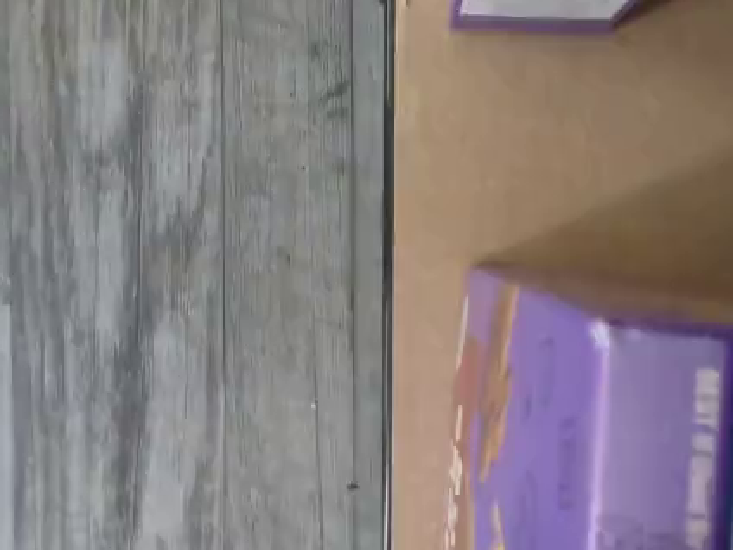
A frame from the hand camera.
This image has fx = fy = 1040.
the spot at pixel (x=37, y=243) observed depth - 0.377 m
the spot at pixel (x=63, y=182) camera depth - 0.376 m
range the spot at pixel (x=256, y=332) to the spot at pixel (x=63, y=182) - 0.087 m
